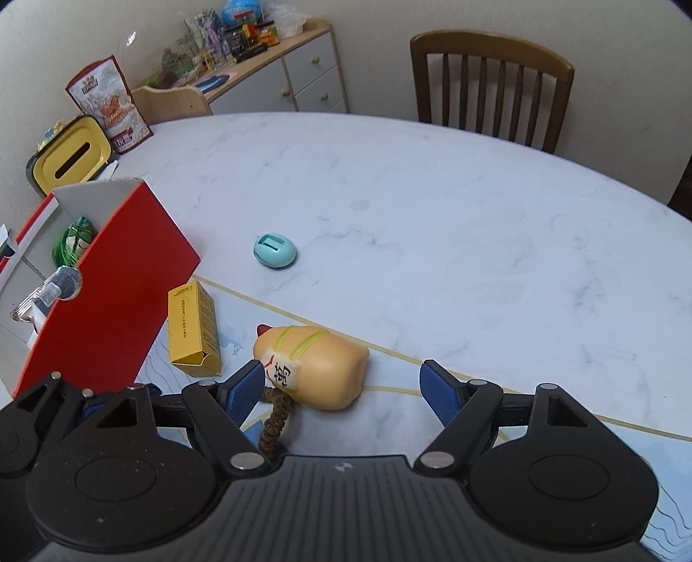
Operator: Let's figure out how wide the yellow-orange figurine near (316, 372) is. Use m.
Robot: 0.049 m
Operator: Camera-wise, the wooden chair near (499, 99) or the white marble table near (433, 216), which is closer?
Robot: the white marble table
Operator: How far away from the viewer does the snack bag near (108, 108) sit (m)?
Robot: 0.468 m
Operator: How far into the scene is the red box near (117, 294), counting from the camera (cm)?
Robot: 21.9 cm
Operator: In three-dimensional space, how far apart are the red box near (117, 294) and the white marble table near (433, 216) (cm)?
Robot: 28.7 cm
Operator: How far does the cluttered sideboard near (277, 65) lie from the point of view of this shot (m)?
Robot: 0.687 m
